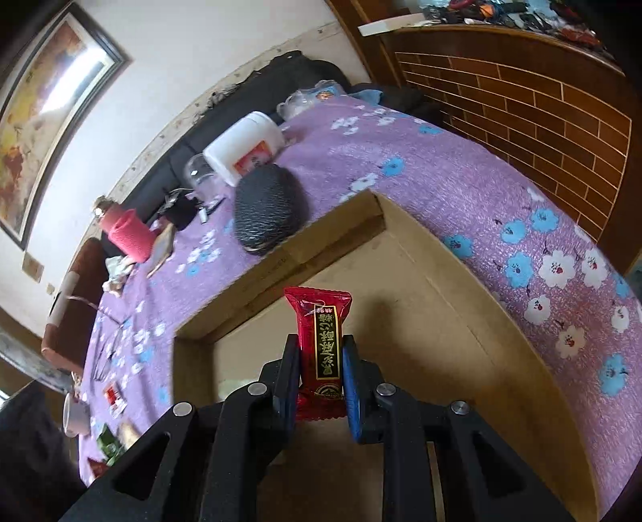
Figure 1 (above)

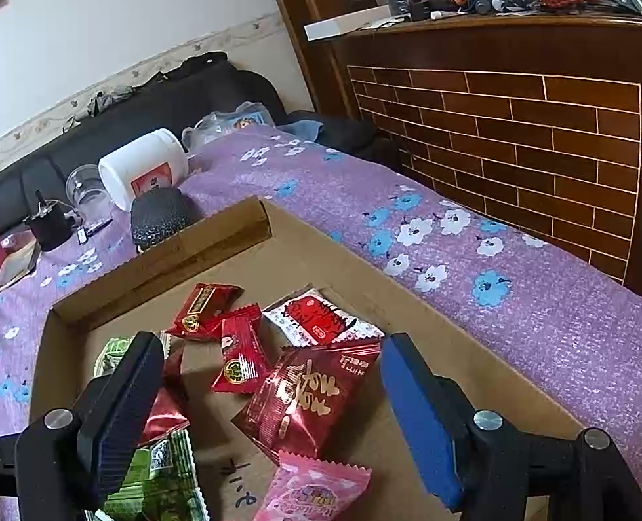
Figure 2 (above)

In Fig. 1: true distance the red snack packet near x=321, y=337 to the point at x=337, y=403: 3.2 cm
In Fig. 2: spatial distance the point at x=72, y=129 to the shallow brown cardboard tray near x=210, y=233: 143.3 cm
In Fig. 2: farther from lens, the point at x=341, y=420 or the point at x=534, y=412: the point at x=341, y=420
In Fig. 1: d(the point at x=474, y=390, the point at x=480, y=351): 2.1 cm
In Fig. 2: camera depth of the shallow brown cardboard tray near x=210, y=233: 32.2 cm
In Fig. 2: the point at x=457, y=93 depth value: 84.7 cm
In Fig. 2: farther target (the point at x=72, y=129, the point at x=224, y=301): the point at x=72, y=129
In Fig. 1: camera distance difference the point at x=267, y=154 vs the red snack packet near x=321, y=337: 22.4 cm
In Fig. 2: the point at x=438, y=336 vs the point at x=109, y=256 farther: the point at x=109, y=256
